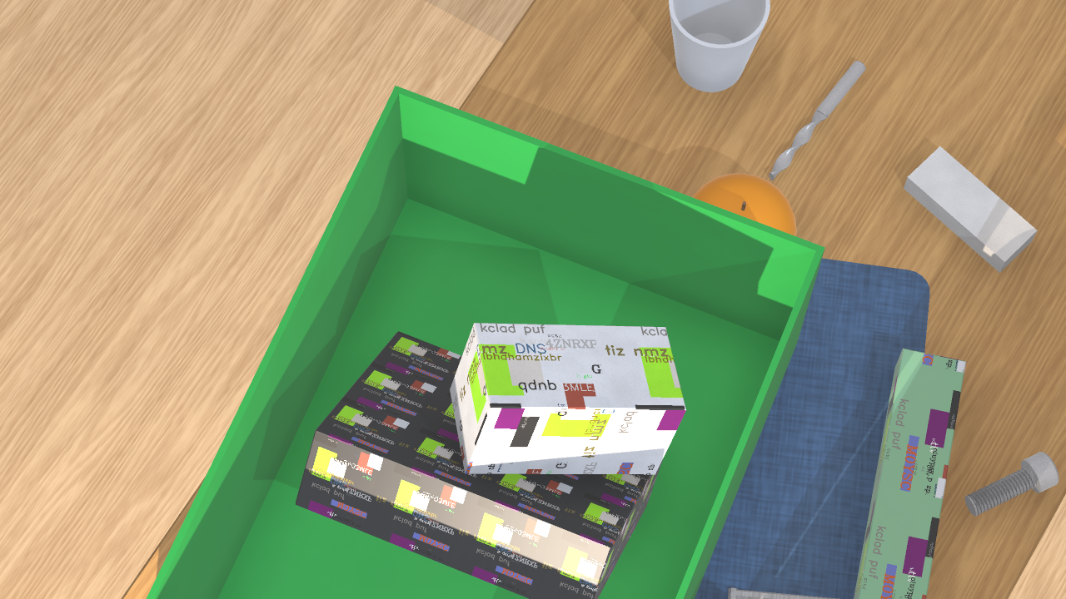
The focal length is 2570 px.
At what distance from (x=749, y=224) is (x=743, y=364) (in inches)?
6.72

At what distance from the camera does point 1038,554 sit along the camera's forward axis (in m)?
2.612

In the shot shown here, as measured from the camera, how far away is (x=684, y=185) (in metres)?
1.846

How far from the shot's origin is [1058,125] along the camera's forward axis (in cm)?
186.8

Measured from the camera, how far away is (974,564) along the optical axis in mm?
1742

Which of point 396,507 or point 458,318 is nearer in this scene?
point 396,507

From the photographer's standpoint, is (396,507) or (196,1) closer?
(396,507)

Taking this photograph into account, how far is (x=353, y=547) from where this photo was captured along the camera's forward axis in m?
1.739

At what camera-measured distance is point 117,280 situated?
8.907 ft

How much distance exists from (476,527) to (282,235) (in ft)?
3.854

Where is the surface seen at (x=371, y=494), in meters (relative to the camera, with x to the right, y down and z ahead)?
(-0.102, 0.123, 1.617)

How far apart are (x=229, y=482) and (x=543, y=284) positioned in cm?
29.9

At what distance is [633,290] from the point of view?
71.32 inches

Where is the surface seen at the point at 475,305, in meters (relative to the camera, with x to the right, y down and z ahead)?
(-0.040, 0.004, 1.806)

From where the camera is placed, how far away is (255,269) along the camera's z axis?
8.928 ft

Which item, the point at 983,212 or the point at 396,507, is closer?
the point at 396,507

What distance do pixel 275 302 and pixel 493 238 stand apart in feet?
3.006
